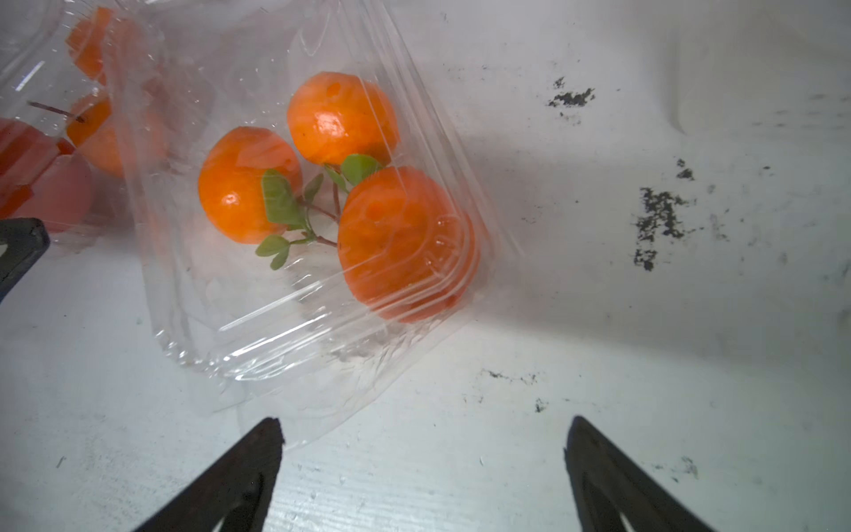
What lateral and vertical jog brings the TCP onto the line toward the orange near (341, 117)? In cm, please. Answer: 4.5 cm to the left; 8.1 cm up.
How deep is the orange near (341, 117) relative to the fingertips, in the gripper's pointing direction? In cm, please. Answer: 11.1 cm.
